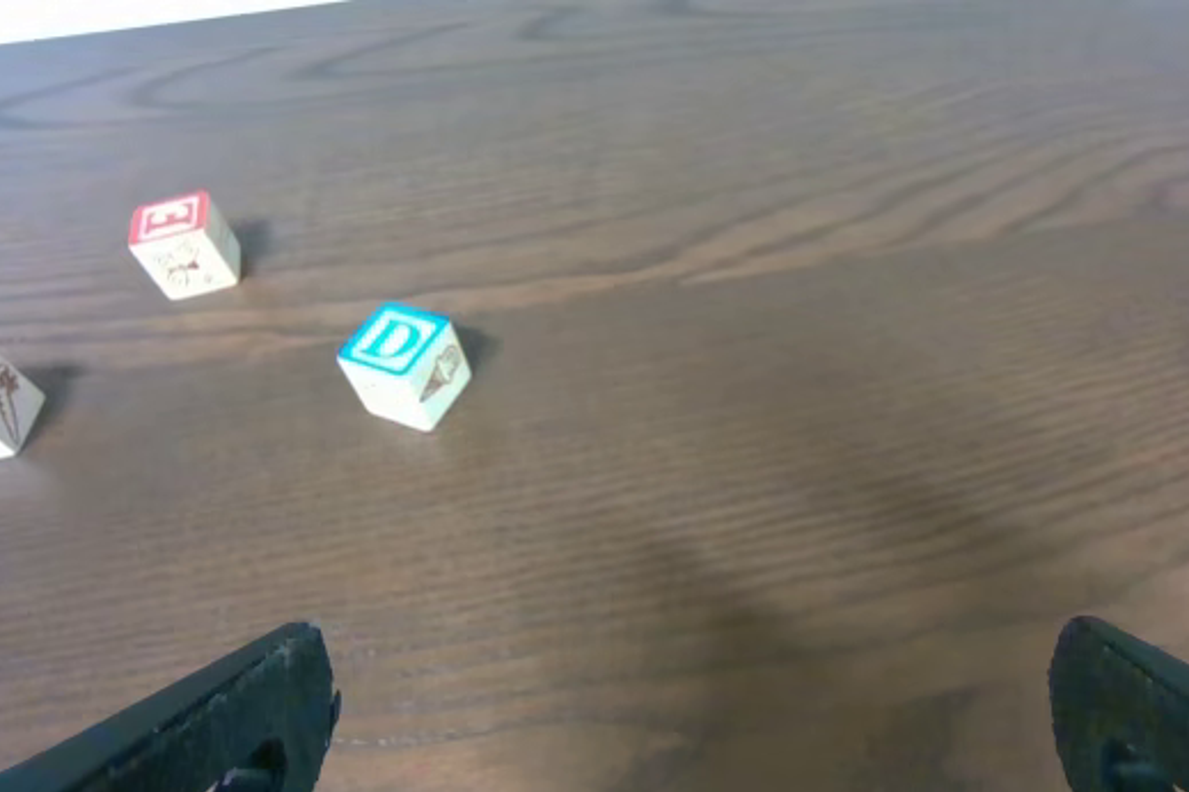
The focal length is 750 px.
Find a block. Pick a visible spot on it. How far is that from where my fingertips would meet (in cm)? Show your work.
Where the fingertips would meet: at (679, 681), depth ≈ 9.5 cm
Block: at (404, 365), depth ≈ 25.2 cm
Ahead = object depth - fingertip depth = 25.2 - 9.5 = 15.7 cm
Right of the fingertips ≈ -9.4 cm
Down from the fingertips ≈ -5.0 cm
Total distance = √(ahead² + right² + down²) = √(15.7² + (-9.4)² + (-5.0)²) = 19.0 cm
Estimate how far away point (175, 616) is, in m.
0.231
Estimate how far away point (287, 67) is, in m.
0.455
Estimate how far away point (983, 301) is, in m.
0.301
